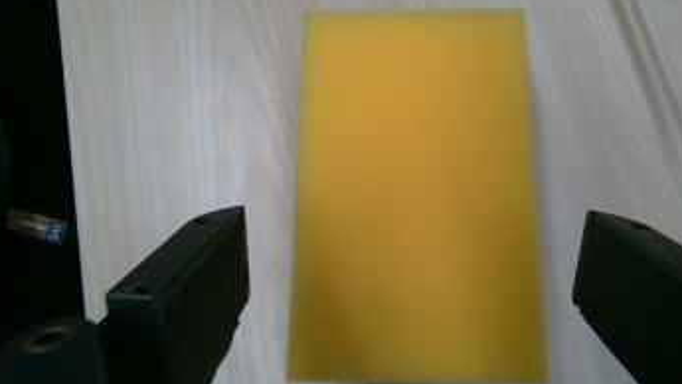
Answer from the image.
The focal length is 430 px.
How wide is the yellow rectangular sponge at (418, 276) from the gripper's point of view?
6.8 centimeters
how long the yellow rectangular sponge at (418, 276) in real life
10.9 centimeters
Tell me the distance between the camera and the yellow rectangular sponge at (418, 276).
11.9 centimeters
